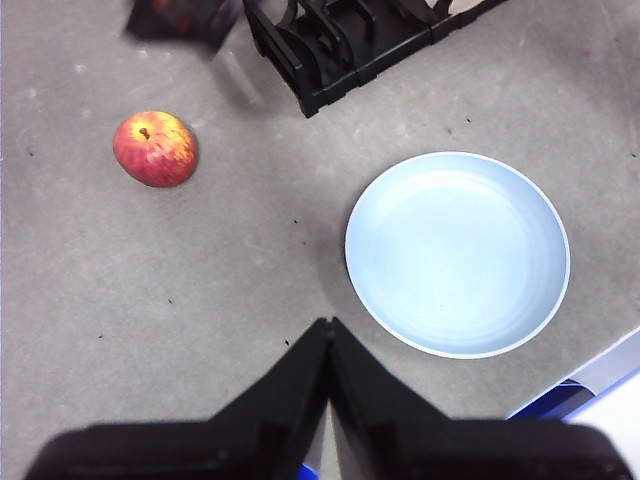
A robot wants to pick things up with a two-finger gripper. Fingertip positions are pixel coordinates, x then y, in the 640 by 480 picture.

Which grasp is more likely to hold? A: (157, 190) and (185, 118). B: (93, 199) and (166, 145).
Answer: A

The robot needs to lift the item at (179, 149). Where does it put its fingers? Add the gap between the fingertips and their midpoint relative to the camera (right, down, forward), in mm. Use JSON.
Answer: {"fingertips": [[121, 177], [193, 126]], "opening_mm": 90, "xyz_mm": [-175, -92, 470]}

